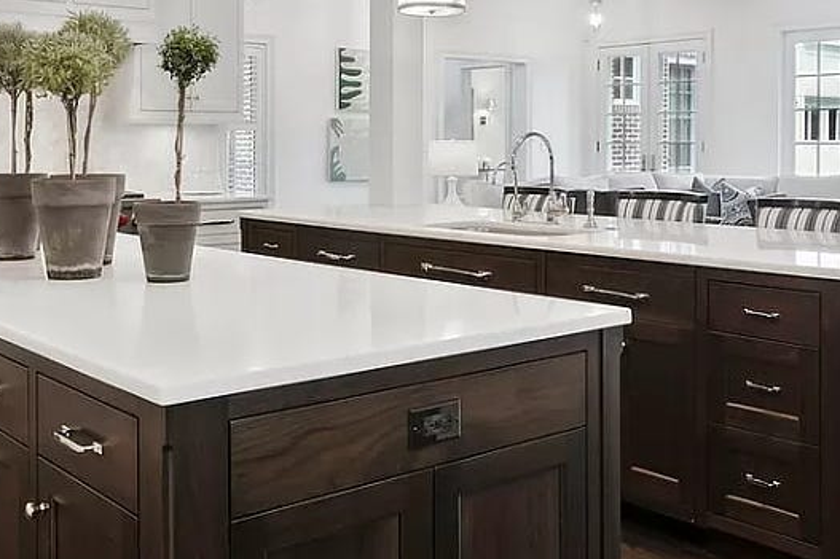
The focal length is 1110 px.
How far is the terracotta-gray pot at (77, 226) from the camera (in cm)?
277.1
